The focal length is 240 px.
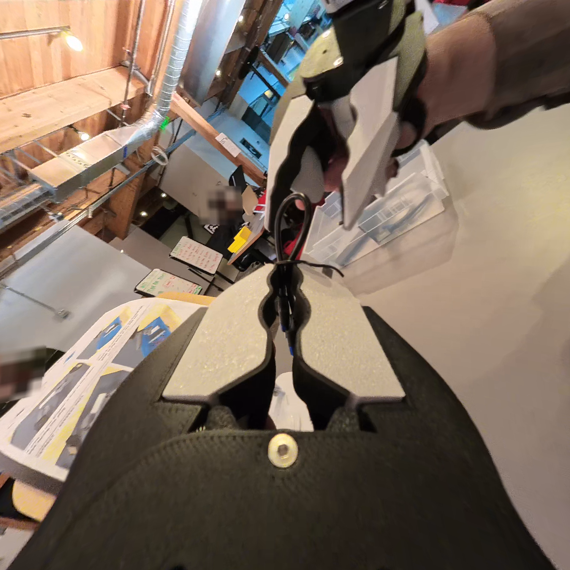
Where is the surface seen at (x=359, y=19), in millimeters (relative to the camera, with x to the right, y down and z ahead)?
(49, -176, 159)

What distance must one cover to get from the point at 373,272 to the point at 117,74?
4894 millimetres

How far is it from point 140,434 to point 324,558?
4.4 cm

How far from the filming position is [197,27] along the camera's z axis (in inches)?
130.35

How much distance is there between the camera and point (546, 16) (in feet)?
0.544

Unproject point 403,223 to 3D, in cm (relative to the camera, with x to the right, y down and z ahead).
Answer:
(23.3, -12.0, 46.9)

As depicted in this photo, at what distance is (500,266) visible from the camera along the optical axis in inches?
11.93

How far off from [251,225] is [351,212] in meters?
3.027

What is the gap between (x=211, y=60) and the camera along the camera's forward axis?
3545 millimetres

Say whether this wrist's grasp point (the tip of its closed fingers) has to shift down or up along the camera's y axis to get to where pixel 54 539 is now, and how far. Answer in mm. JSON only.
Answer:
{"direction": "down", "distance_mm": 54}

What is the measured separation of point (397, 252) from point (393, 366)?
0.453m

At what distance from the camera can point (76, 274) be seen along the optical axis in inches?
150.28

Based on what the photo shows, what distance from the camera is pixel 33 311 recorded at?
335.7 cm

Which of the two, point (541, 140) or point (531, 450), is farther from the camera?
point (541, 140)

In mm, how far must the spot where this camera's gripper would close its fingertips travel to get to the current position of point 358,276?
419

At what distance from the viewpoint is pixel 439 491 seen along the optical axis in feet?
0.142

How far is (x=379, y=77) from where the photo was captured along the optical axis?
0.137 metres

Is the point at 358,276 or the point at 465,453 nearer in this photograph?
the point at 465,453

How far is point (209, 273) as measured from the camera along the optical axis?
5.557 ft

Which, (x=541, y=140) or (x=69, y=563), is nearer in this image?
(x=69, y=563)

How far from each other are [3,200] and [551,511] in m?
3.816

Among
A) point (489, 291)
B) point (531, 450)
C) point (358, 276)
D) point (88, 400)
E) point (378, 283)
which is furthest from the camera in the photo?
point (358, 276)

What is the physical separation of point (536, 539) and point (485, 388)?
10.9cm

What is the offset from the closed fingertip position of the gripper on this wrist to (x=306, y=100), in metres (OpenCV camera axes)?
(0.015, -0.118, 0.024)

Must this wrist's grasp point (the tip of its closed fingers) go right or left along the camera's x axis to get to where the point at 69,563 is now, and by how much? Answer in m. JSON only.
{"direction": "left", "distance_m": 0.033}

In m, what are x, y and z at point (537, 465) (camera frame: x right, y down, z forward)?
(0.203, 0.145, 0.192)

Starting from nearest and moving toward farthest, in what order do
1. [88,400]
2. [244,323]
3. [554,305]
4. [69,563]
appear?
[69,563]
[244,323]
[554,305]
[88,400]
